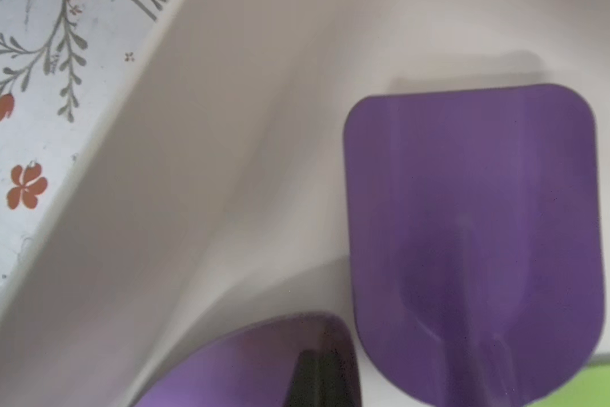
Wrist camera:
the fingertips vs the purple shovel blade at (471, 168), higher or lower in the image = lower
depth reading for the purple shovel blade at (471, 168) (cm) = 11.7
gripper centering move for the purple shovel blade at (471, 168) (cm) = right by 4.7, up by 3.1
